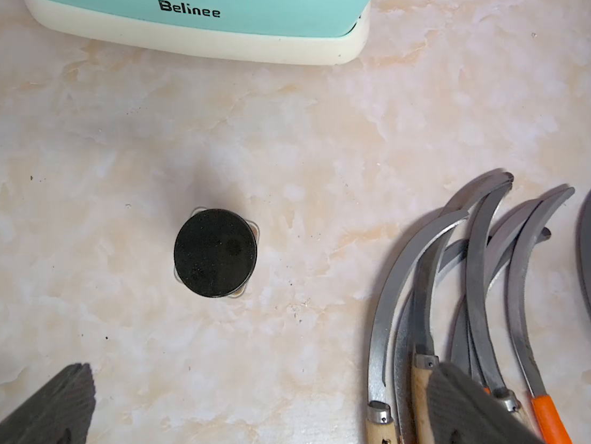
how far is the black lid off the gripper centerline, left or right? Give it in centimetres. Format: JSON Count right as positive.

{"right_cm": -2.0}

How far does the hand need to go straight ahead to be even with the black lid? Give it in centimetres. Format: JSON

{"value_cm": 8.4}

